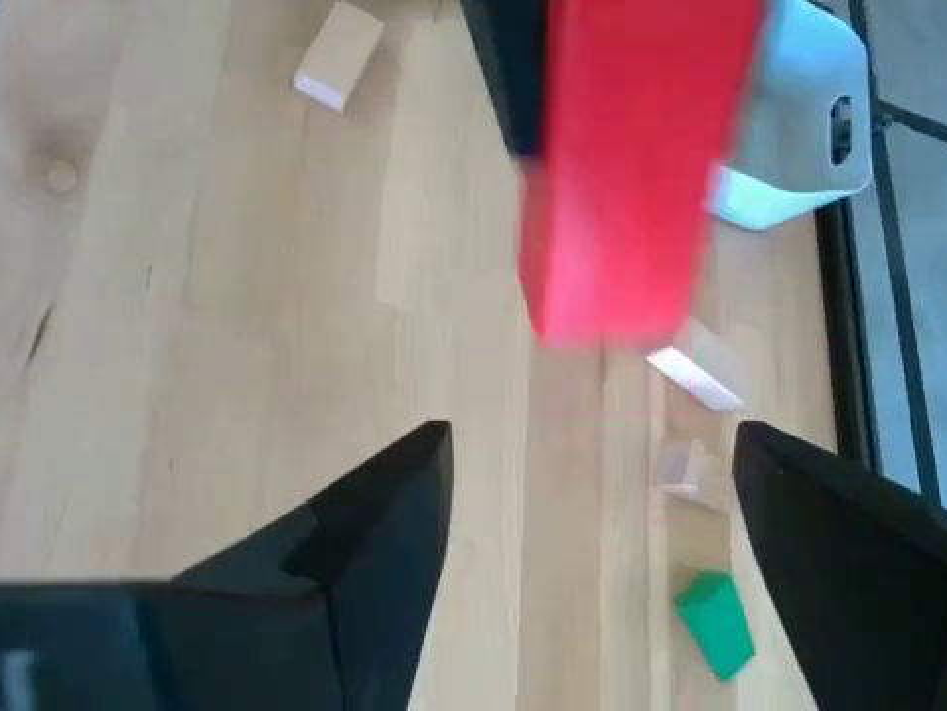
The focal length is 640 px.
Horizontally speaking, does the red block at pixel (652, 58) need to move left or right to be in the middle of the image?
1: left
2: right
1
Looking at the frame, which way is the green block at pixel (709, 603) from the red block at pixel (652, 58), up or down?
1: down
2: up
1
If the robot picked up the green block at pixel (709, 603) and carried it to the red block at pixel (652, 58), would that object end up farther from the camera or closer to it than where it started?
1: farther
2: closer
2
